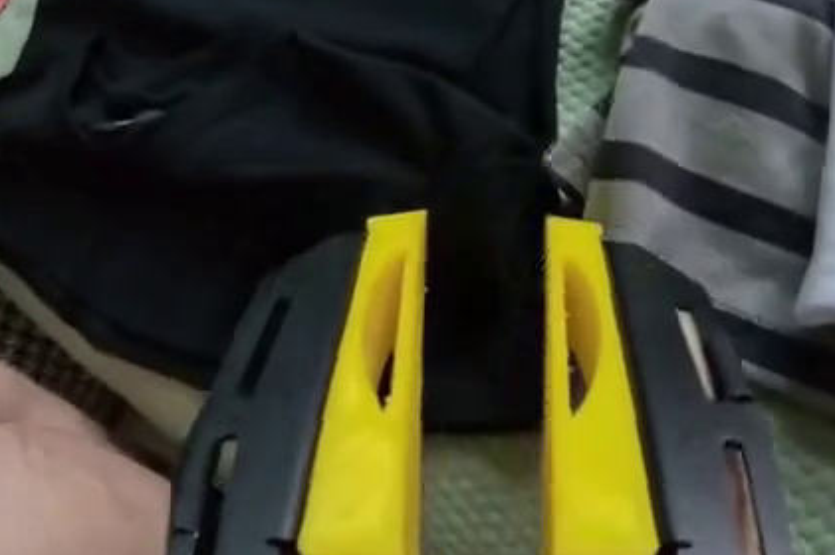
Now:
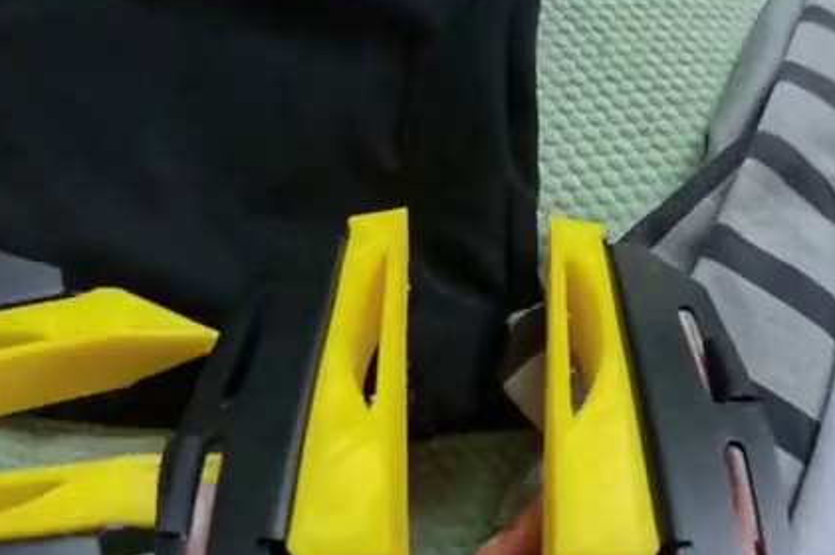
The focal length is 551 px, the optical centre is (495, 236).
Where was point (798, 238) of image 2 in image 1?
out of view
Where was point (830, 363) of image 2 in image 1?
out of view
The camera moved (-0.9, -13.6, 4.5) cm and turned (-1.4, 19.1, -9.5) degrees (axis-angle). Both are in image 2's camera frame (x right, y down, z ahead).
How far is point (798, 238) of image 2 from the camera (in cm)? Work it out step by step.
Same point in image 1: out of view, so can't triangulate
Estimated depth ≈ 13.7 cm
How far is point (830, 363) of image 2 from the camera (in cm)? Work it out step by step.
Same point in image 1: out of view, so can't triangulate
Estimated depth ≈ 12.5 cm
